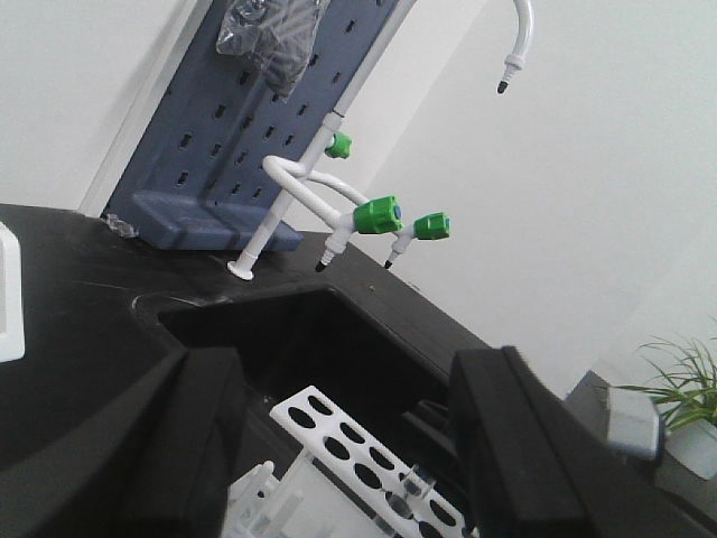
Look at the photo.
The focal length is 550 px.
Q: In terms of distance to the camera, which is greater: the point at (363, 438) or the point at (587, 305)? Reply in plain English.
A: Of the pair the point at (363, 438) and the point at (587, 305), the one farther out is the point at (587, 305).
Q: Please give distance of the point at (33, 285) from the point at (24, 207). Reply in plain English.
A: The direct distance between the point at (33, 285) and the point at (24, 207) works out to 0.16 m.
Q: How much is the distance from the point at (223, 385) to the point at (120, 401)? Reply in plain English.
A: Taking depth into account, the point at (223, 385) and the point at (120, 401) are 0.02 m apart.
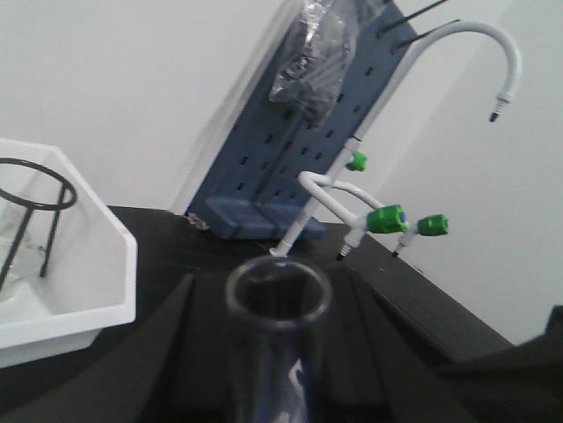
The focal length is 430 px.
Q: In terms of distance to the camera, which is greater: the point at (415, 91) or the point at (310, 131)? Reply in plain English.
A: Of the pair the point at (415, 91) and the point at (310, 131), the one farther out is the point at (415, 91).
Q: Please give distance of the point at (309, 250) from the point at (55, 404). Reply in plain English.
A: The direct distance between the point at (309, 250) and the point at (55, 404) works out to 0.96 m.
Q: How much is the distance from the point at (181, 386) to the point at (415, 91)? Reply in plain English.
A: Taking depth into account, the point at (181, 386) and the point at (415, 91) are 1.31 m apart.
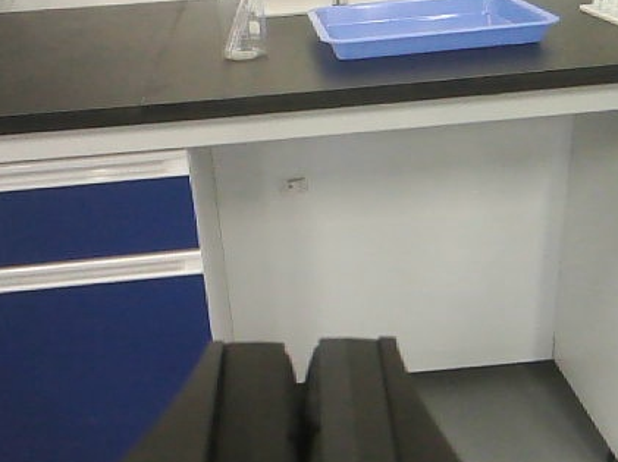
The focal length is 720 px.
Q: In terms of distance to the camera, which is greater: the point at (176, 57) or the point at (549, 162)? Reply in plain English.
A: Of the pair the point at (176, 57) and the point at (549, 162), the one farther out is the point at (549, 162).
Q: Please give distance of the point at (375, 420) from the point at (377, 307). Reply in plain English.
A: The direct distance between the point at (375, 420) and the point at (377, 307) works out to 1.37 m.
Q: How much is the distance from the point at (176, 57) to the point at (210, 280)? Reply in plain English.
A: Taking depth into account, the point at (176, 57) and the point at (210, 280) are 0.33 m apart.
